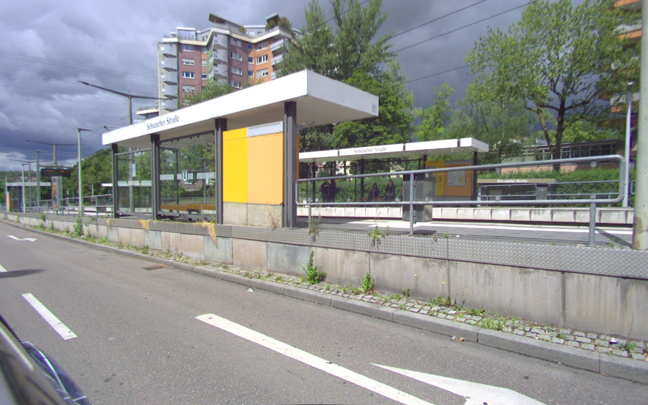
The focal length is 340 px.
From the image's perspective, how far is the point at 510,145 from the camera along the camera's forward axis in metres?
33.4

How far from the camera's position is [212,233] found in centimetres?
785

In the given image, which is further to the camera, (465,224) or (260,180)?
(260,180)

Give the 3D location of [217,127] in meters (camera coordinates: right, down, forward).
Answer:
(-2.33, -1.67, 7.76)

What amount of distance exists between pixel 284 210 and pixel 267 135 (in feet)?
4.82

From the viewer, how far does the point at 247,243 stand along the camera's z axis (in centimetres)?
700

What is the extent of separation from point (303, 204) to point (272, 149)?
128cm

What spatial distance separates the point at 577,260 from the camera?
3.38 metres

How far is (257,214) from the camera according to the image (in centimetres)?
688

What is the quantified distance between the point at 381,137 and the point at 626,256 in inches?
1294

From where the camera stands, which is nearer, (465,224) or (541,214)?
(465,224)

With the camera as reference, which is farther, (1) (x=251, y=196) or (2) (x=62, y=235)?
(2) (x=62, y=235)

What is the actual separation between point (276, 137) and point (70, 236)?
14465 millimetres

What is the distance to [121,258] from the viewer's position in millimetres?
9579

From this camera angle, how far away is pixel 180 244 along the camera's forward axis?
8975mm

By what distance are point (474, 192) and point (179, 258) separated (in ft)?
39.5

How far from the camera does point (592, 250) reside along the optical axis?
3.32 meters

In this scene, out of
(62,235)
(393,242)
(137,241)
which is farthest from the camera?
(62,235)

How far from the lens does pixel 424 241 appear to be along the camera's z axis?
4.46 metres

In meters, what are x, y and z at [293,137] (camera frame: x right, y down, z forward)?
(-0.48, -1.15, 6.24)

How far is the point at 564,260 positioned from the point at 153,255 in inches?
362

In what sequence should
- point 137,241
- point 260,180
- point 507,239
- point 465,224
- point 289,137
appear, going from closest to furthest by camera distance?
point 507,239 < point 465,224 < point 289,137 < point 260,180 < point 137,241

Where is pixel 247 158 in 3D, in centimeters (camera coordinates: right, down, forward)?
(-150, -88, 707)
